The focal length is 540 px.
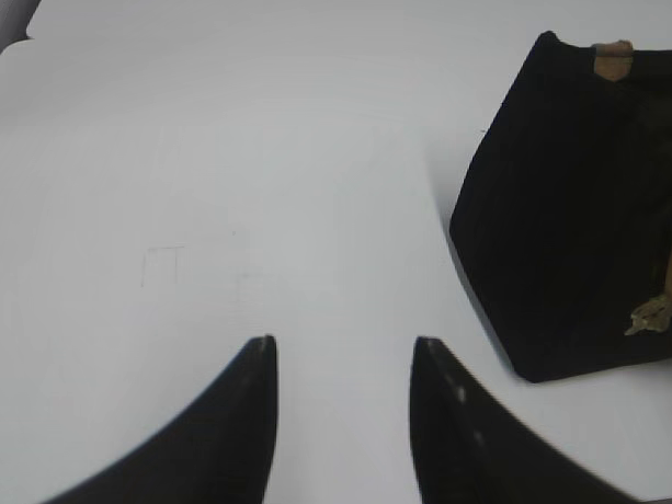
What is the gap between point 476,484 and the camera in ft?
0.236

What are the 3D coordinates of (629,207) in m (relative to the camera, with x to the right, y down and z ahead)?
(0.161, -0.025, 0.297)

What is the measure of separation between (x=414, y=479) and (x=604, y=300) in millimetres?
168

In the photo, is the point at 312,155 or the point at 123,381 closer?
the point at 123,381

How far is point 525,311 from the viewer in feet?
1.265

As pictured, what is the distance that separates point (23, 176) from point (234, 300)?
10.91 inches

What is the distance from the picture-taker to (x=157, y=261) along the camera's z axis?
475 mm

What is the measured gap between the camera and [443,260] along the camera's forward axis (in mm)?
478

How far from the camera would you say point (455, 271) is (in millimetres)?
469

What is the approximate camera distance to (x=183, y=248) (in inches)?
19.15

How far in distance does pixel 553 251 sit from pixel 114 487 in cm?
32.9

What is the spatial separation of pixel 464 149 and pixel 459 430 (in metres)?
0.527

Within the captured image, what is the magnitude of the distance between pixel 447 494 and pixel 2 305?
0.458 metres

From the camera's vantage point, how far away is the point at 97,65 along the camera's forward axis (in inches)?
27.12

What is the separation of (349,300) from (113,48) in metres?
0.514

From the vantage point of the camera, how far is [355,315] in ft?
1.443

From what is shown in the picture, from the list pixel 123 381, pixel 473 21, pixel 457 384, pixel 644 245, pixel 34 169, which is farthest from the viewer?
pixel 473 21

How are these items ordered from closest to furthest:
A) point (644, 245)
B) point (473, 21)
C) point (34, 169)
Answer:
1. point (644, 245)
2. point (34, 169)
3. point (473, 21)

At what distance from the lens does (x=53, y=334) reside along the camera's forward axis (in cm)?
42.6

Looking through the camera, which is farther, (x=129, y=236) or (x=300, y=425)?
(x=129, y=236)

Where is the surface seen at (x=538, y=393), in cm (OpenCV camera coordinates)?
(14.7, 10.2, 39.6)

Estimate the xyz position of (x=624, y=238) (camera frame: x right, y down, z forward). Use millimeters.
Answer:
(165, -8, 311)

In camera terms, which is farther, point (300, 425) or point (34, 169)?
point (34, 169)
